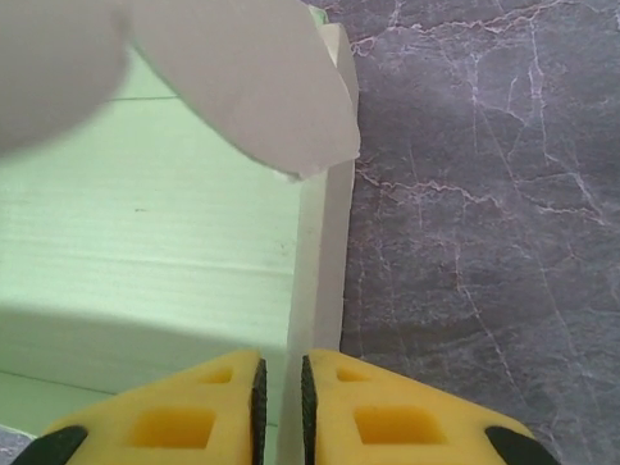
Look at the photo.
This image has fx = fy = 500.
Would you need to slide right to line up with the paper box near <51, 277>? Return a boolean.
Answer:
false
How far must the end effector move forward until its tips are level with the paper box near <51, 277> (centimeters)? Roughly is fine.
Answer:
~7 cm
